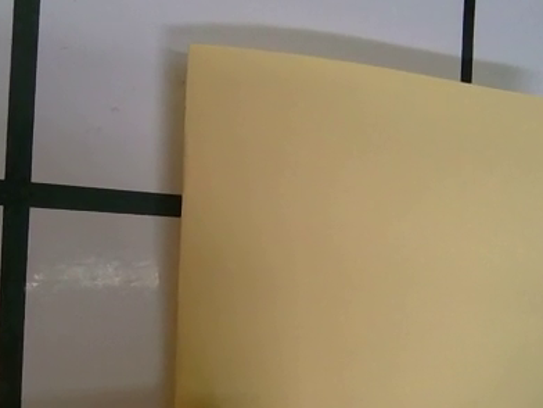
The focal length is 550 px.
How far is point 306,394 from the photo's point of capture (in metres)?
0.109

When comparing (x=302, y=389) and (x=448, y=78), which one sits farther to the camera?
(x=448, y=78)

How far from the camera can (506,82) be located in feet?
0.482

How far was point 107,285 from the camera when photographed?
3.54 inches

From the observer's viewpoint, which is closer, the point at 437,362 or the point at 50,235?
the point at 50,235

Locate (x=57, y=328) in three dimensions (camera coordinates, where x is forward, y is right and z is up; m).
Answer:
(0.085, -0.035, -0.020)

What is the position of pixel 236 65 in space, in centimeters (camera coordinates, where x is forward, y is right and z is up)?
(10.1, -0.7, 2.5)

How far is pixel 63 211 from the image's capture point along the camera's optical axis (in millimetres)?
86

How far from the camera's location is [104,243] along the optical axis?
90 mm

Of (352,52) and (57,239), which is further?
(352,52)

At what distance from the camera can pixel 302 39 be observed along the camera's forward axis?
4.46 inches

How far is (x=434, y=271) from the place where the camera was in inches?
4.97

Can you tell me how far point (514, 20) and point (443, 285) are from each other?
0.233ft

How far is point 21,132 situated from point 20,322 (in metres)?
0.030

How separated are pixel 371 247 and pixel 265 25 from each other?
50 millimetres

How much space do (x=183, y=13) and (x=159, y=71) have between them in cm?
1.2

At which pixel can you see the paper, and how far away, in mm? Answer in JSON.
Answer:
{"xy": [378, 301], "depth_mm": 119}

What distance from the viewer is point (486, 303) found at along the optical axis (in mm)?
135
